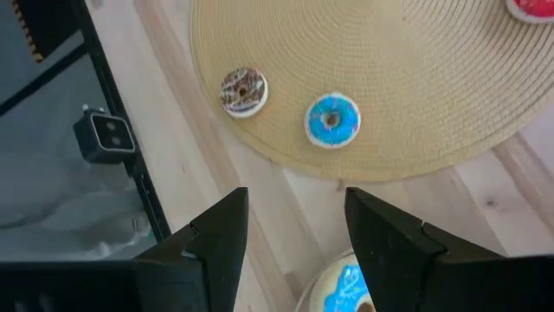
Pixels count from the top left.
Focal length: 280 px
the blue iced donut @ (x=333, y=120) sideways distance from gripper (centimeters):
right: 4.2
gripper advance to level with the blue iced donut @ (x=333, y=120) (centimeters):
15.8
